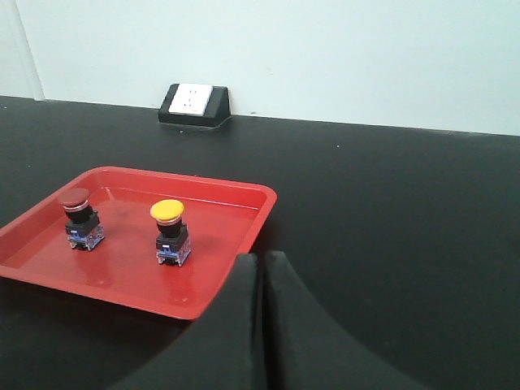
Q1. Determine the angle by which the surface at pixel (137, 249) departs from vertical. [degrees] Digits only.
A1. 89

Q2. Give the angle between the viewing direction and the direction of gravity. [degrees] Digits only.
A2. 59

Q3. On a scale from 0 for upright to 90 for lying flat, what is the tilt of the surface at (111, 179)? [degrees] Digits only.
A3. 20

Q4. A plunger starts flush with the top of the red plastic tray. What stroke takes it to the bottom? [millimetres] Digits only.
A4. 29

